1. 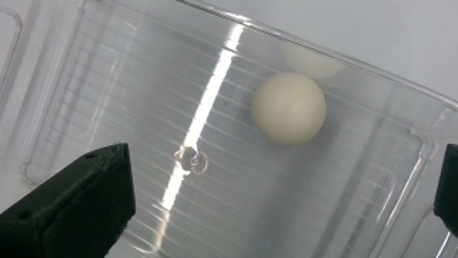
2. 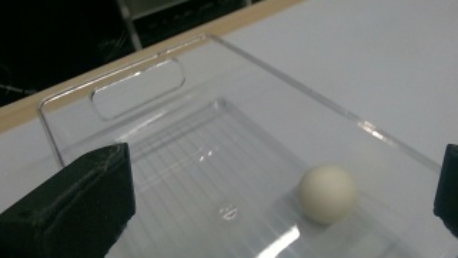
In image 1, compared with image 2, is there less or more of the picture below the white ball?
more
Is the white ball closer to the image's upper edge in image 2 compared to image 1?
no
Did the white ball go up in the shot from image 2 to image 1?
yes
